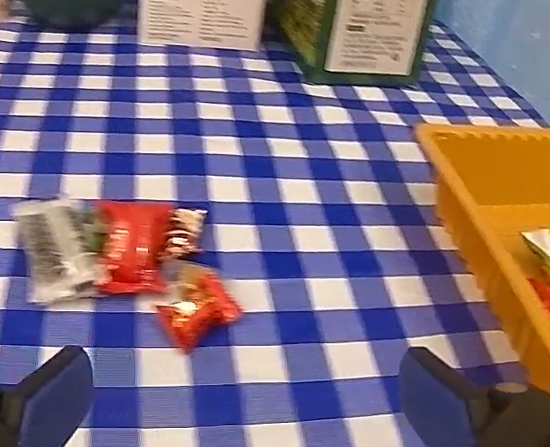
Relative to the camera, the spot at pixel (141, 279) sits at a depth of 0.382m.
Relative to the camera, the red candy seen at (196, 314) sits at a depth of 0.362m.
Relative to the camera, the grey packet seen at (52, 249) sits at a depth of 0.378m.
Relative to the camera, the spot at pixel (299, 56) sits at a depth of 0.659m.
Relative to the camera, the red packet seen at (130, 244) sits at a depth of 0.380m.
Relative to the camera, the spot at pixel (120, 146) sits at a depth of 0.502m.
